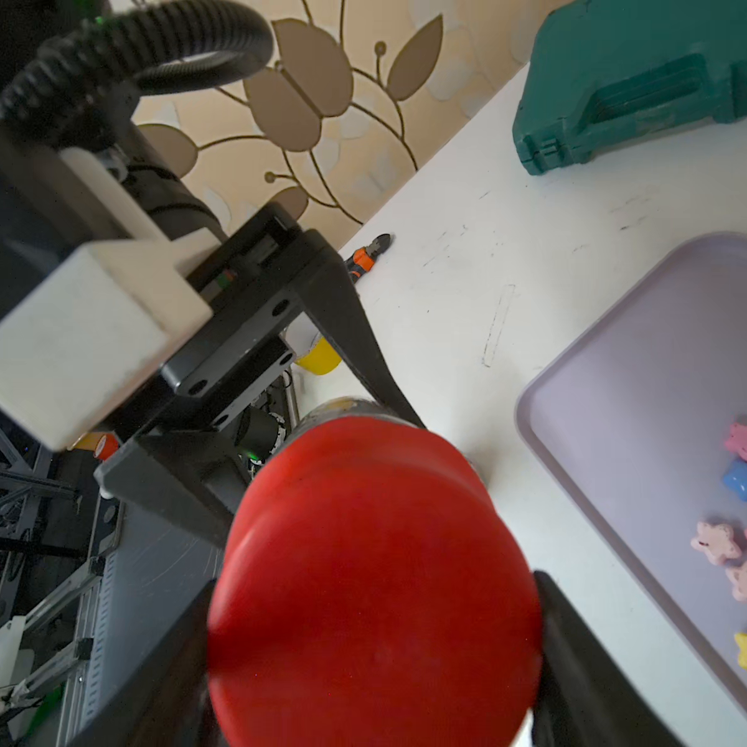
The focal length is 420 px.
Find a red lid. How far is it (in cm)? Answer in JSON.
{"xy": [374, 620], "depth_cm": 7.4}
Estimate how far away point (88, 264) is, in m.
0.066
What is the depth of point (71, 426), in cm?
7.0
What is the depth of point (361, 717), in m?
0.075
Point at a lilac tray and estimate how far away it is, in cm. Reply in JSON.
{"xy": [739, 325], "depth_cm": 29.4}
